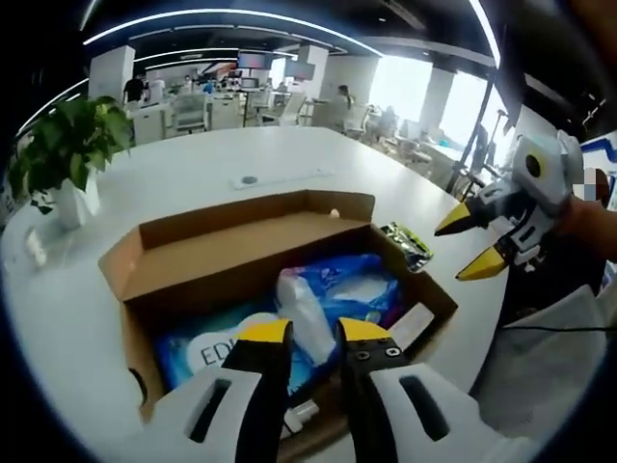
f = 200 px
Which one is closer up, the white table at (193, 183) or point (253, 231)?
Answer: point (253, 231)
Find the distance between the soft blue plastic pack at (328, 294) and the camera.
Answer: 17.8 cm
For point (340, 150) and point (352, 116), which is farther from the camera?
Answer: point (352, 116)
